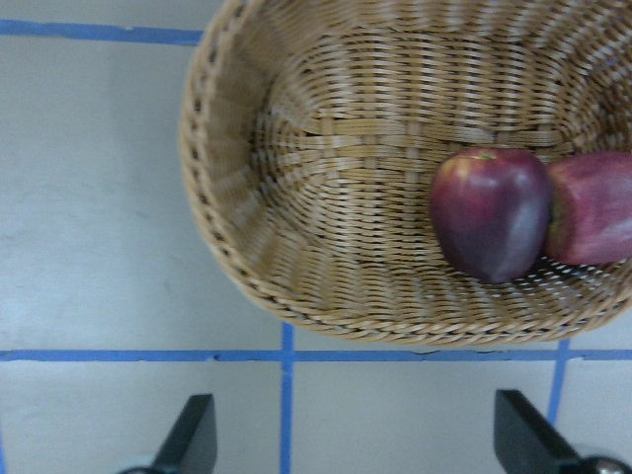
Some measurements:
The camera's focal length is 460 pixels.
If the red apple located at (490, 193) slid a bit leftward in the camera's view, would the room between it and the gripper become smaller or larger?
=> smaller
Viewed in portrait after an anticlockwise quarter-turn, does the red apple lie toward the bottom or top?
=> top
